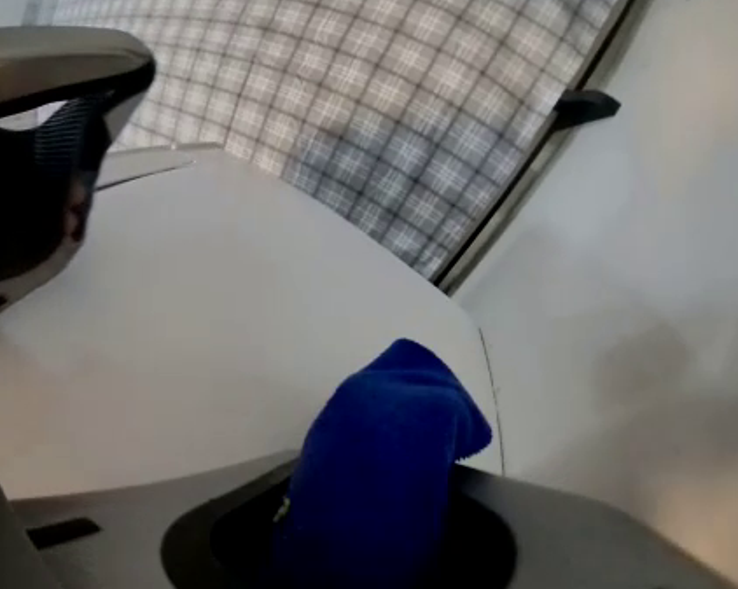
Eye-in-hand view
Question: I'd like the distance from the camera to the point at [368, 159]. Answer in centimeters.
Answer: 48 centimeters

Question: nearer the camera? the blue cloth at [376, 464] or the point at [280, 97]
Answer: the blue cloth at [376, 464]

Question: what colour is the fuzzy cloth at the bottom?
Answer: deep blue

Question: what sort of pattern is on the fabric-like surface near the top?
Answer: it has a plaid check pattern with crossing lines.

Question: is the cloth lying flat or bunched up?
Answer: bunched up

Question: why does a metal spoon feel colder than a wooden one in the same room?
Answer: metal conducts heat away from your hand faster than wood does.

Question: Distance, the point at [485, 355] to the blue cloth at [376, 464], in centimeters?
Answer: 31 centimeters

